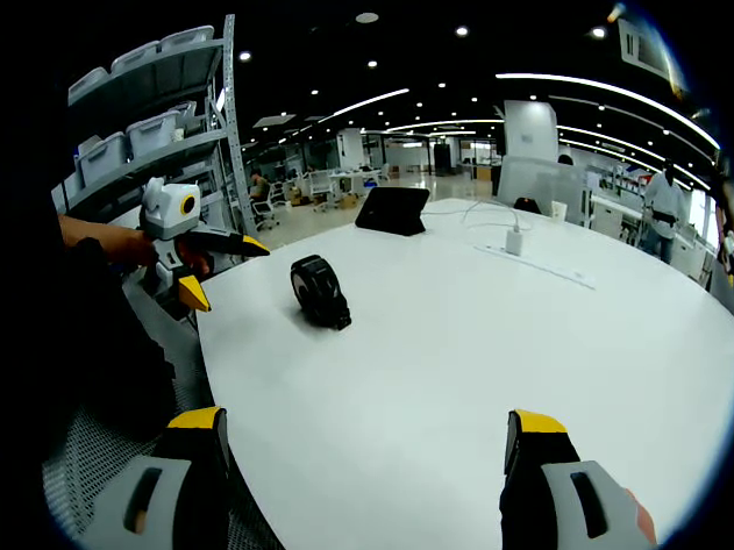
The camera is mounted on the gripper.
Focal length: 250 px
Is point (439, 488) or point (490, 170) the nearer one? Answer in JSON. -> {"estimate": "point (439, 488)"}
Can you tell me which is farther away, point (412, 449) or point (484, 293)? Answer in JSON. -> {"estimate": "point (484, 293)"}
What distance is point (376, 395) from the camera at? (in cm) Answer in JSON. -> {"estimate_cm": 22.3}
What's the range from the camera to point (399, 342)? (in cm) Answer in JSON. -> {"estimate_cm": 29.0}
